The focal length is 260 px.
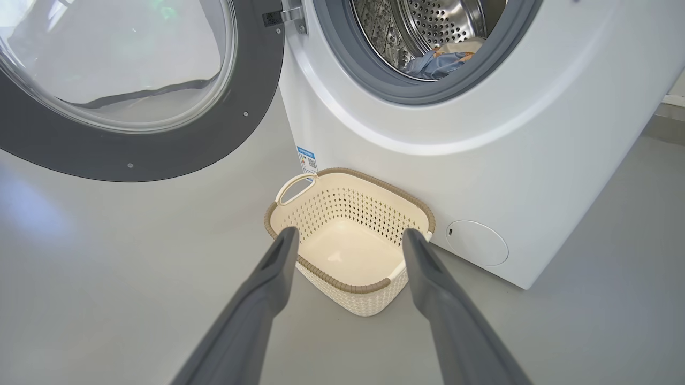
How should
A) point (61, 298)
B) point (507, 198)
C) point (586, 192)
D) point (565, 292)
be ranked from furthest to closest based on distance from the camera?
point (61, 298)
point (565, 292)
point (507, 198)
point (586, 192)

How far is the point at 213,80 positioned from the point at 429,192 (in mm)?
387

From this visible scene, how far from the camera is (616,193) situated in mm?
551

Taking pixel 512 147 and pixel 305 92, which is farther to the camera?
pixel 305 92

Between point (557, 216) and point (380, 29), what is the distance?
18.17 inches

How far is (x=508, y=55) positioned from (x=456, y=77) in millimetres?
61

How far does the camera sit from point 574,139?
25.8cm

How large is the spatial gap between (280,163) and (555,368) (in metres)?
0.76

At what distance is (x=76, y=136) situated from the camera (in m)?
0.35

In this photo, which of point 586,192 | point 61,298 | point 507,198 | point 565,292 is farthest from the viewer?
point 61,298

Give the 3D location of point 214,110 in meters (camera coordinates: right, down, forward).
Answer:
(-0.207, -0.131, 0.425)

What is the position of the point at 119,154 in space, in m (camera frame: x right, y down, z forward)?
(-0.339, -0.055, 0.390)

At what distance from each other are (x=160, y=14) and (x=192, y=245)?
0.47m

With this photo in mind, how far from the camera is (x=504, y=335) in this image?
14.94 inches

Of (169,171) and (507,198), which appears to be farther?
(169,171)

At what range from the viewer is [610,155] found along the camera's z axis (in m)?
0.24

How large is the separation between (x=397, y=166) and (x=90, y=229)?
82.8cm

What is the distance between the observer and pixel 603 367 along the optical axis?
0.33 m

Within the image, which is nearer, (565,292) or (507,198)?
(507,198)

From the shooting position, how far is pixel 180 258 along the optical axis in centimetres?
58.1

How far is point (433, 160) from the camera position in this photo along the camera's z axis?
39.7 cm

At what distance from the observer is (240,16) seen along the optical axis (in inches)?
14.87

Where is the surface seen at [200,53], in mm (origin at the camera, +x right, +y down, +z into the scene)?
(-202, -198, 372)
